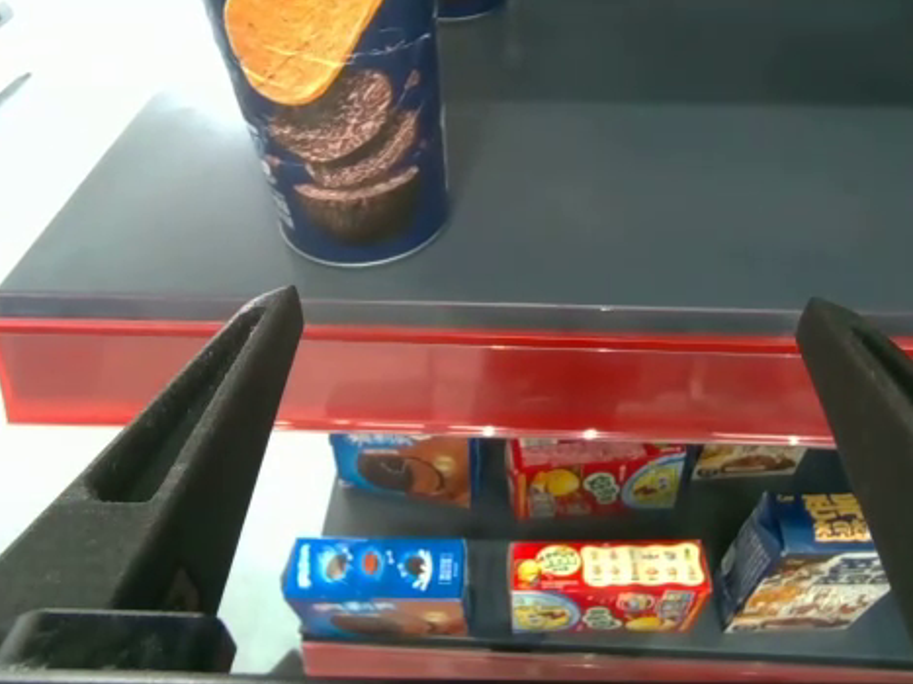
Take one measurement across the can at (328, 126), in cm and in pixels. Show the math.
Actual size ≈ 6.0 cm
Endpoints: (251, 131), (440, 119)
Size in the image = sqrt((440 - 251)^2 + (131 - 119)^2) = 189 px
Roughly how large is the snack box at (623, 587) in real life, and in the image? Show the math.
Actual size ≈ 14.6 cm
Endpoints: (511, 587), (710, 587)
Size in the image = 710 - 511 = 199 px
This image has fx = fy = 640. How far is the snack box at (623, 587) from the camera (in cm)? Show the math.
Depth = focal length * actual size / size in the image = 640 * 14.6 / 199 = 47.0 cm
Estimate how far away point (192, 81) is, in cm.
33.0
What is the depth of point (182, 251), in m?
0.239
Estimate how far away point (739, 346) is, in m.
0.209
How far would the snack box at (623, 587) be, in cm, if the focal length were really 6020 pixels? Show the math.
Depth = focal length * actual size / size in the image = 6020 * 14.6 / 199 = 441.7 cm
